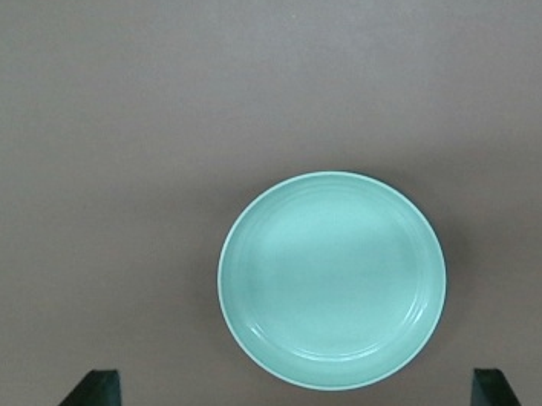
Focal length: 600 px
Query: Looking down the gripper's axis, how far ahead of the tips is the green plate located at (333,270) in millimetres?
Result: 365 mm
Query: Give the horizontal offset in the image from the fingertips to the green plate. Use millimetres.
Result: Right 7 mm
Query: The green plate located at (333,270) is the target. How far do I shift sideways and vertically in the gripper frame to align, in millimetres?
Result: Right 7 mm, then down 71 mm
